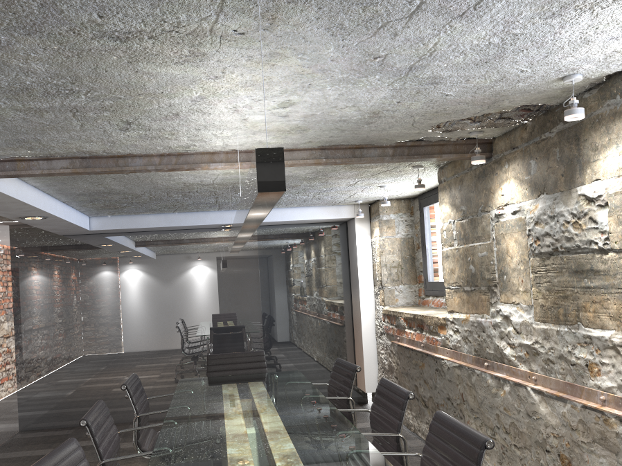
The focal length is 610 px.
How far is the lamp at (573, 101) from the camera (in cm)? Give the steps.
Edges: (571, 74), (574, 121)
Real size ≈ 19.1 cm
Size in pixels = √((574 − 571)² + (121 − 74)²) = 47 px
Depth = focal length × real size / size in pixels = 610 × 19.1 / 47 = 247.9 cm
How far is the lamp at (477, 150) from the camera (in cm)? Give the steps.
Edges: (477, 133), (479, 164)
Real size ≈ 17.1 cm
Size in pixels = √((479 − 477)² + (164 − 133)²) = 31 px
Depth = focal length × real size / size in pixels = 610 × 17.1 / 31 = 336.5 cm
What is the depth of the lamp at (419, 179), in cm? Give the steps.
Edges: (418, 165), (420, 189)
Real size ≈ 16.7 cm
Size in pixels = √((420 − 418)² + (189 − 165)²) = 24 px
Depth = focal length × real size / size in pixels = 610 × 16.7 / 24 = 424.5 cm
